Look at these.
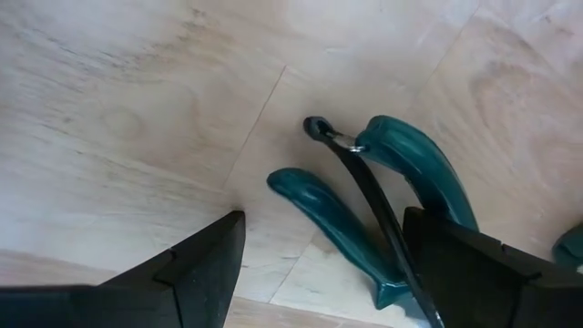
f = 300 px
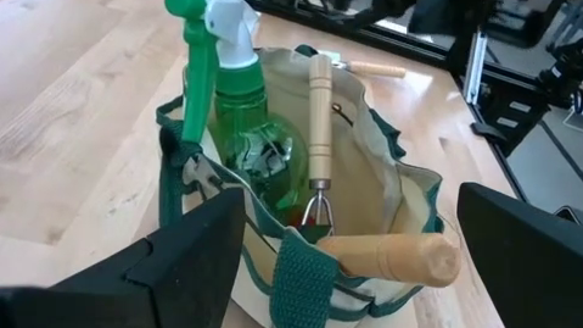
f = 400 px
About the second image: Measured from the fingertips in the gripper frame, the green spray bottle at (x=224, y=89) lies 5.9 cm left, 0.2 cm up and 11.5 cm forward.
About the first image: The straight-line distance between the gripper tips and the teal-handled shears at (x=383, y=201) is 2.6 cm.
